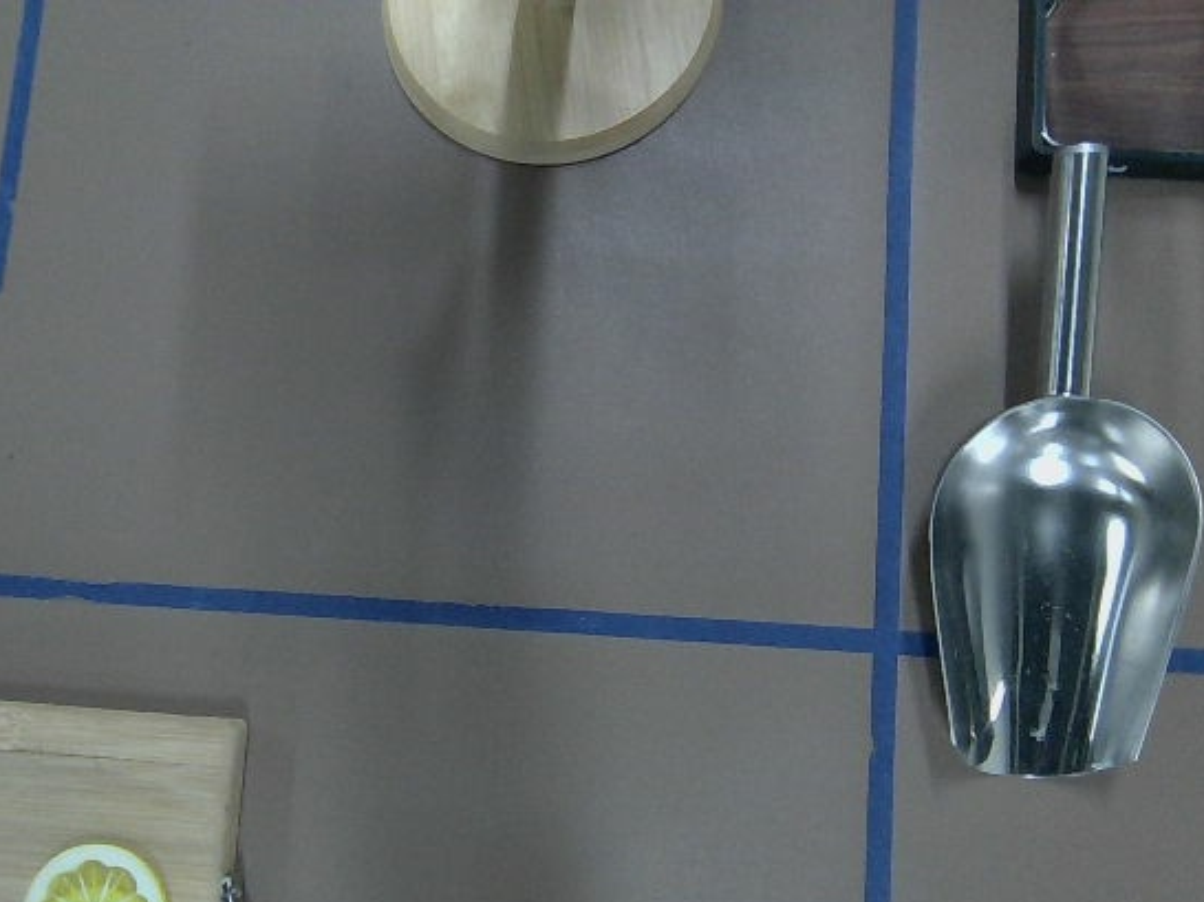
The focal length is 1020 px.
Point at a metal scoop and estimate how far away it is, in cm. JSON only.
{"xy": [1066, 512], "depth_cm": 37.5}
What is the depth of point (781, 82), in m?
0.45
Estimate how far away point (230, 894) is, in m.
0.41
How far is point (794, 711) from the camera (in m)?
0.41
